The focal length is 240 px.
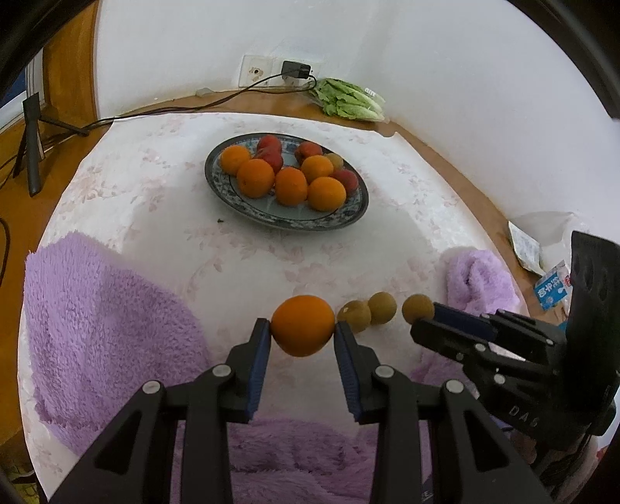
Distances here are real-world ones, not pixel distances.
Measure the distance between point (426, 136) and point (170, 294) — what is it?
2.496 feet

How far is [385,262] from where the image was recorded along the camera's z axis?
0.222m

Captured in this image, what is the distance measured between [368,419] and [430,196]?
368 millimetres

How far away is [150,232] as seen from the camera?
0.169m

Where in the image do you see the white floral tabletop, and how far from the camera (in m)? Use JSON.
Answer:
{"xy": [155, 202], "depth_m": 0.188}

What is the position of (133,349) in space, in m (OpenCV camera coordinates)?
(-0.093, 0.047, 0.103)

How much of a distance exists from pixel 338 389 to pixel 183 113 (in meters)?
0.451

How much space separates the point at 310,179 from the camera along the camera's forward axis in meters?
0.239

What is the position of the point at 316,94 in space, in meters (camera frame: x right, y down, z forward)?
(0.039, -0.394, 0.444)

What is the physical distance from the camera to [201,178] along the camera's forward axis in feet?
0.724

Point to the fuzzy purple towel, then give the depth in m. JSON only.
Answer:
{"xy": [109, 310], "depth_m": 0.106}

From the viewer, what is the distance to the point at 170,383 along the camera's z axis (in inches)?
3.92

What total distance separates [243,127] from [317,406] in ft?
1.204

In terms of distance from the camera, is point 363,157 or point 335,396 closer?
point 335,396

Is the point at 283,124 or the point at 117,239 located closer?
the point at 117,239

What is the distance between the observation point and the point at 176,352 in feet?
0.361

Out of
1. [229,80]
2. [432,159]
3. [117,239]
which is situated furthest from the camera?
[432,159]

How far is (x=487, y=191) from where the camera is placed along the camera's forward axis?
1.690ft

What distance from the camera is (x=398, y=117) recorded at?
0.598m
